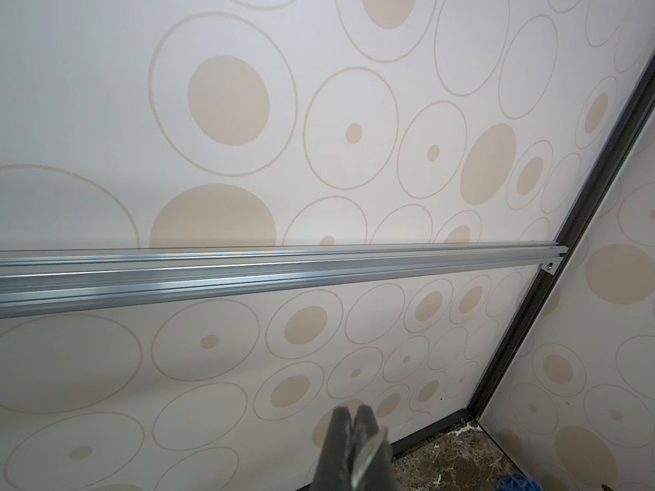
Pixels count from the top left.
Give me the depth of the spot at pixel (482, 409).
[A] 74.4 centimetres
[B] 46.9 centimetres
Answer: A
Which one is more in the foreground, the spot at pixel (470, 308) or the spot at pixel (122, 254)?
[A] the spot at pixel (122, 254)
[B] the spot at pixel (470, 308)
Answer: A
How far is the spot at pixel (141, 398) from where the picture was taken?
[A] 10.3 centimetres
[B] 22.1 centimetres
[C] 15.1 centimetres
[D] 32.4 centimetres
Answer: D
